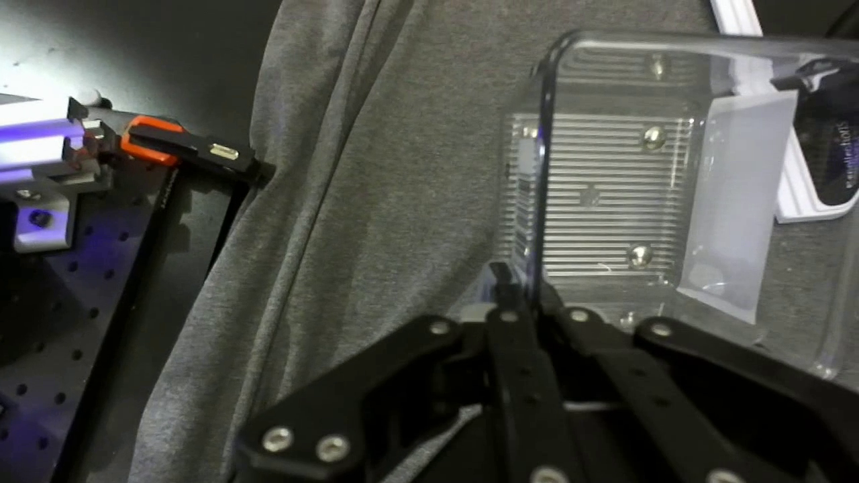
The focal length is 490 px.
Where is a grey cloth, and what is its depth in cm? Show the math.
Location: (356, 250)
Edge pixels: (258, 89), (467, 286)
Size in pixels = √((467 − 258)² + (286 − 89)²) = 287 px
Actual size ≈ 20.3 cm
Distance from the camera = focal length × actual size ÷ size in pixels = 490 × 20.3 ÷ 287 = 34.7 cm
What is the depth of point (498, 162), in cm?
33.5
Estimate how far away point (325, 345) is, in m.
0.299
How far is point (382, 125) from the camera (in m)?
0.345
